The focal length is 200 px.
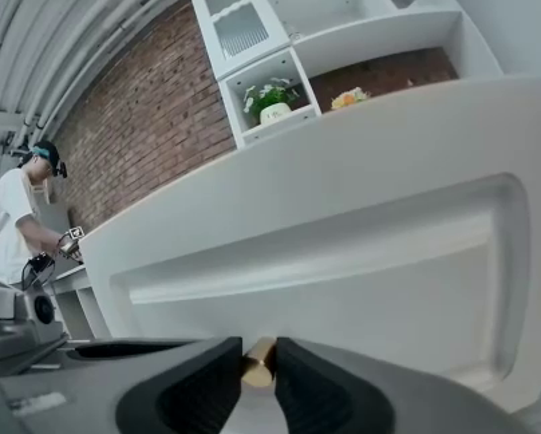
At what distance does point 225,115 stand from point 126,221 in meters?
1.067

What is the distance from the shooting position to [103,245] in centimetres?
13.6

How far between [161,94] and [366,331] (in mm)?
1559

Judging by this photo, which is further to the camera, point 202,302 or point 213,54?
point 213,54

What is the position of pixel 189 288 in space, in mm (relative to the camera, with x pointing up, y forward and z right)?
(-46, 118, -52)

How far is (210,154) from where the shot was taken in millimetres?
1067

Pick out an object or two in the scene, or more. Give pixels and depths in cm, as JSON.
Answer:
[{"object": "small brass knob", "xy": [257, 360], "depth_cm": 8.5}]

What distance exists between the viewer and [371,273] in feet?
0.308

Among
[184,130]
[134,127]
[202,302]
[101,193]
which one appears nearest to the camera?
[202,302]

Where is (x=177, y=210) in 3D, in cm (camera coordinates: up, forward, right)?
(0.4, 10.6, -5.2)

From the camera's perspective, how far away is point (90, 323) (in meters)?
0.679

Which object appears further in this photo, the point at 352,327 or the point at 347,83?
the point at 347,83

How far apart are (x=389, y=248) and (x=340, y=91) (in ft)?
3.278

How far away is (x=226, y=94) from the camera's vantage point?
682mm

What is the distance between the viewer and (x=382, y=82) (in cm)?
79.3

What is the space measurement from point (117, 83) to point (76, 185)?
3.433 feet

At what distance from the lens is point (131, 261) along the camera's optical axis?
0.406ft

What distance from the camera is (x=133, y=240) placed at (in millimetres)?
121
